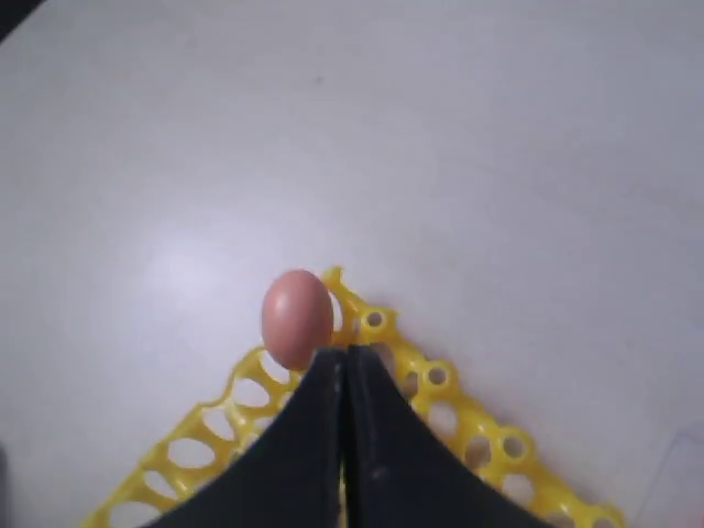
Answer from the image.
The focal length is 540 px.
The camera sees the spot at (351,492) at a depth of ten centimetres.
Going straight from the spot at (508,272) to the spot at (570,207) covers six centimetres.
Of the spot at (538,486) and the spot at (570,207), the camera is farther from the spot at (570,207).
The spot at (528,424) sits thirty-one centimetres from the camera.
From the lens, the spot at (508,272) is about thirty-five centimetres away.
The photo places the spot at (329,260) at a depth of thirty-nine centimetres.
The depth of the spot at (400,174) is forty centimetres.
